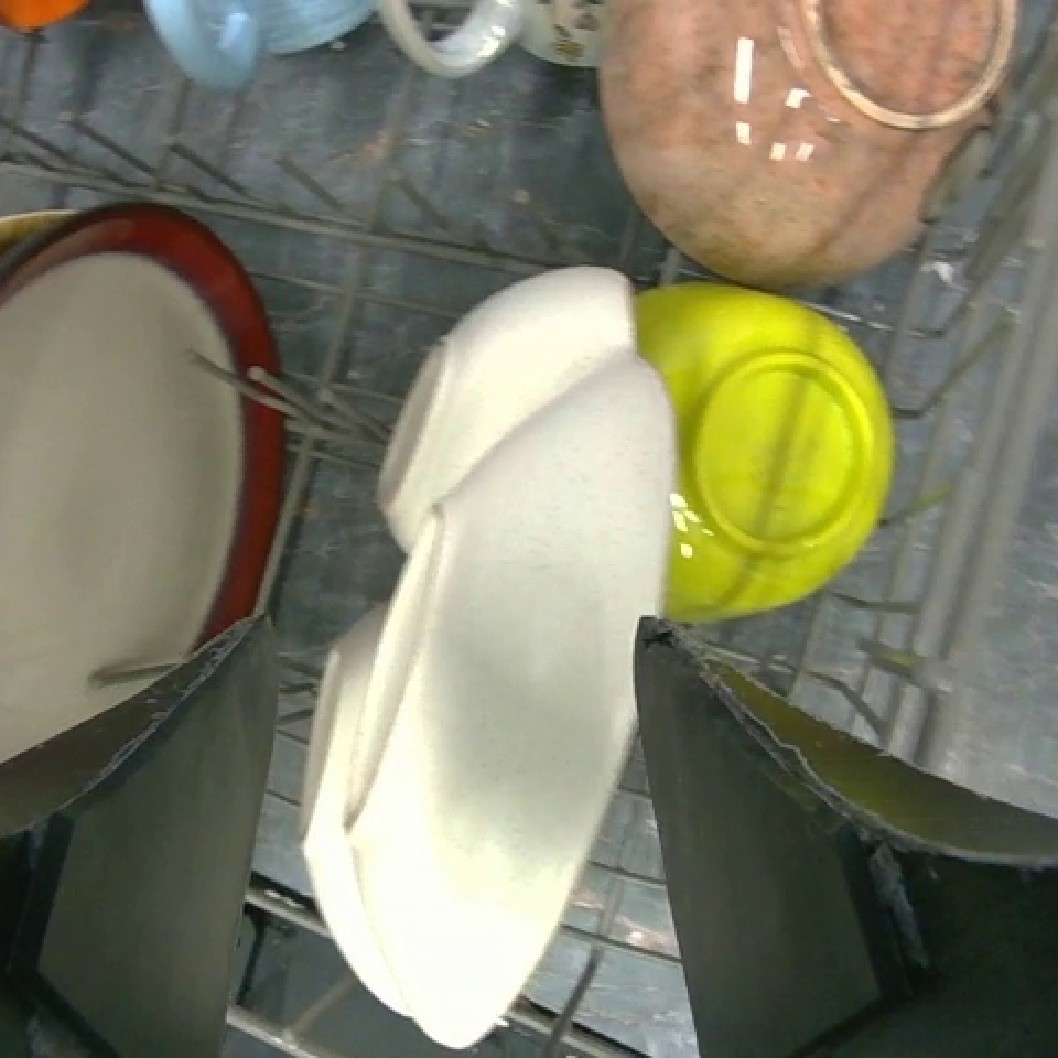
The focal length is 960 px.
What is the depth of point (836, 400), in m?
0.276
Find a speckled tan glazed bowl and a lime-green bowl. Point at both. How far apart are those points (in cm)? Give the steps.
Speckled tan glazed bowl: at (796, 109), depth ≈ 25.5 cm
Lime-green bowl: at (770, 380), depth ≈ 27.2 cm
Gap across the image ≈ 7.0 cm
Depth gap = 27.2 - 25.5 = 1.7 cm
Total distance = √(gap across the image² + depth gap²) = √(7.0² + 1.7²) = 7.2 cm
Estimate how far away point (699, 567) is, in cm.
27.6
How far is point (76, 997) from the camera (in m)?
0.072
